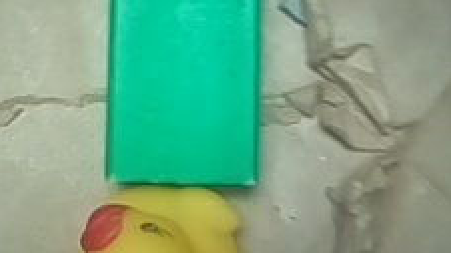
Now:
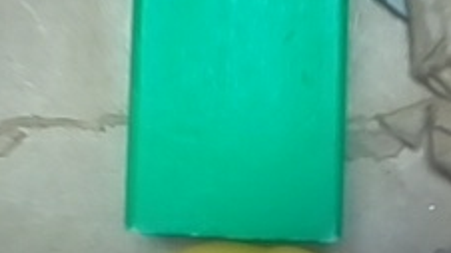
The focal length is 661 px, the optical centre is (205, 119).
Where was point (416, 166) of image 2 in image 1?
[311, 129]
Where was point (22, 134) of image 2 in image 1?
[20, 109]
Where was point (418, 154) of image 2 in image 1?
[313, 120]
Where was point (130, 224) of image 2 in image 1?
[108, 175]
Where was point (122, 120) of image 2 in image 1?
[98, 98]
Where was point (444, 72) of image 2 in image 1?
[330, 62]
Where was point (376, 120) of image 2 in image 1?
[283, 96]
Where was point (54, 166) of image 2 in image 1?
[46, 133]
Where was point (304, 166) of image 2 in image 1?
[230, 127]
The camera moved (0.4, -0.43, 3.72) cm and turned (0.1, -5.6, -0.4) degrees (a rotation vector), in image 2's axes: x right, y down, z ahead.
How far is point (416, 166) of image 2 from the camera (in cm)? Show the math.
In image 1: (311, 129)
Lens distortion: small
Corrected for the turn = (311, 129) rotated by (-0.1, 5.6, 0.4) degrees = (378, 131)
Shift in x = 378 - 416 = -38 px
Pixels from centre = 378 - 205 = 173 px
Depth = (focal length · move right - pixels from centre · move ahead) / shift = (661 · 0.4 - 173 · 3.72) / (-38) = (264.4 - 643.56) / (-38) = -379.16 / (-38) = 10.0 cm
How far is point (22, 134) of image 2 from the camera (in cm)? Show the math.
In image 1: (20, 109)
Lens distortion: small
Corrected for the turn = (20, 109) rotated by (-0.1, 5.6, 0.4) degrees = (88, 109)
Shift in x = 88 - 22 = 66 px
Pixels from centre = 88 - 205 = -117 px
Depth = (focal length · move right - pixels from centre · move ahead) / shift = (661 · 0.4 - (-117) · 3.72) / 66 = (264.4 - (-435.24)) / 66 = 699.64 / 66 = 10.6 cm
